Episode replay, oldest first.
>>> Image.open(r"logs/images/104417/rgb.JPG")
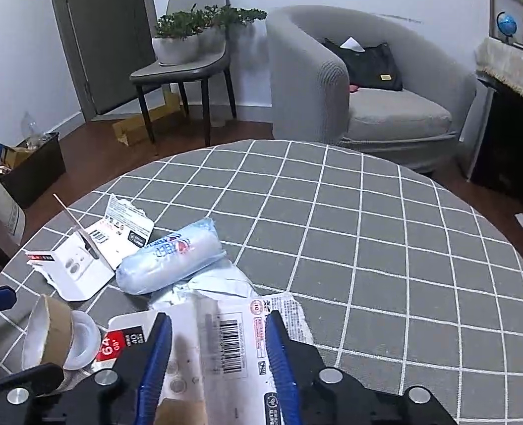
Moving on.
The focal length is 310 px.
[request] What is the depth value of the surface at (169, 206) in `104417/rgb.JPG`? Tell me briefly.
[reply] Depth: 26.3 cm.
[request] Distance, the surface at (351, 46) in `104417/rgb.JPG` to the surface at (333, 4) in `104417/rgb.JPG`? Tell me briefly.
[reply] Around 27.7 cm, point to point.
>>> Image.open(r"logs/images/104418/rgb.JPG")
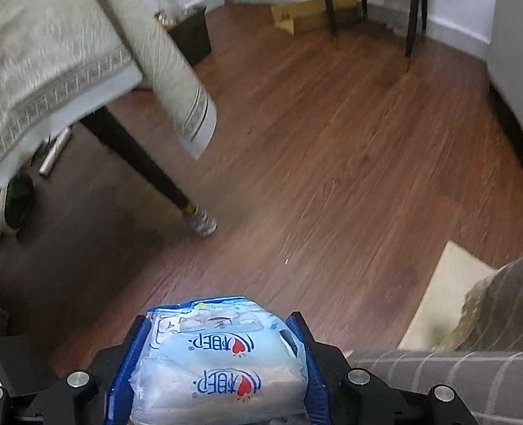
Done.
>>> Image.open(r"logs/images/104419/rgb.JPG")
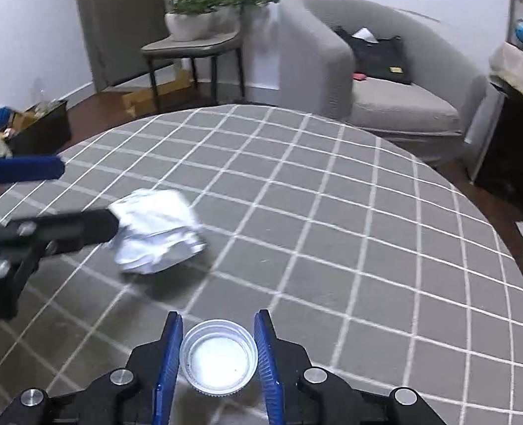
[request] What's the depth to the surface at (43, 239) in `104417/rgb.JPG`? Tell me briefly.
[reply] Somewhere near 23.4 cm.
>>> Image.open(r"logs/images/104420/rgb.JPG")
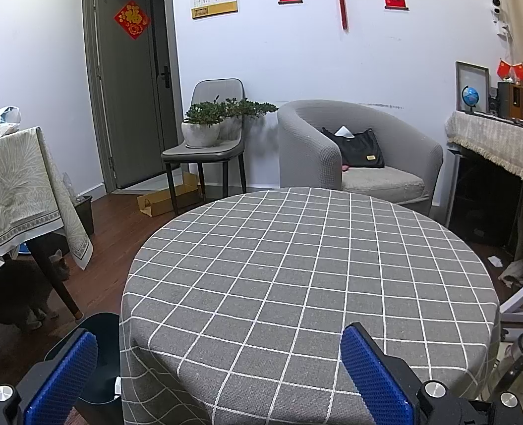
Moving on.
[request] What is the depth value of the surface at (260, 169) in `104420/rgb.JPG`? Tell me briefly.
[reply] I'd say 198.6 cm.
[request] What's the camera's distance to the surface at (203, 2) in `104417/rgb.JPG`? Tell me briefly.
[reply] Close to 124.7 cm.
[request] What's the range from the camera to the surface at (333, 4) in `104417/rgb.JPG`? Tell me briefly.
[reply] Depth: 117.9 cm.
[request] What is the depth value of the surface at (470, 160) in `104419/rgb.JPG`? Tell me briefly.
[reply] Around 123.8 cm.
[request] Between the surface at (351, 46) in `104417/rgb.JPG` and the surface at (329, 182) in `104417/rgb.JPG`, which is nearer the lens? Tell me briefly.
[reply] The closer one is the surface at (329, 182) in `104417/rgb.JPG`.
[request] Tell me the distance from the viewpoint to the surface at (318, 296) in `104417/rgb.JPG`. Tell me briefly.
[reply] Roughly 18.7 cm from the viewpoint.
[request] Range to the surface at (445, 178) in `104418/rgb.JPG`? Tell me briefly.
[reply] 68.5 cm or so.
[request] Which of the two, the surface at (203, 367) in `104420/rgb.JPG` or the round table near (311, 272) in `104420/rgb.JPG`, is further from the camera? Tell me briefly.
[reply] The round table near (311, 272) in `104420/rgb.JPG` is farther.
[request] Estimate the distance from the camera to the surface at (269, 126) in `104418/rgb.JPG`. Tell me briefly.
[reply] About 87.5 cm from the camera.
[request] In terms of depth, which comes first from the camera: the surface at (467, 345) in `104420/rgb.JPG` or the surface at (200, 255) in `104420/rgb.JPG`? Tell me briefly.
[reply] The surface at (467, 345) in `104420/rgb.JPG`, I think.
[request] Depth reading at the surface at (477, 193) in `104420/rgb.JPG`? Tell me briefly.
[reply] Close to 136.2 cm.
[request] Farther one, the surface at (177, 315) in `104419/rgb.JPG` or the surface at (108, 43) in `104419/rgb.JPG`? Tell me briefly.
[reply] The surface at (108, 43) in `104419/rgb.JPG` is the farther one.
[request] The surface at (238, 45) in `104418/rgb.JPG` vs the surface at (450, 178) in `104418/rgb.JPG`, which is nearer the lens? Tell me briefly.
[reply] Looks like the surface at (450, 178) in `104418/rgb.JPG`.
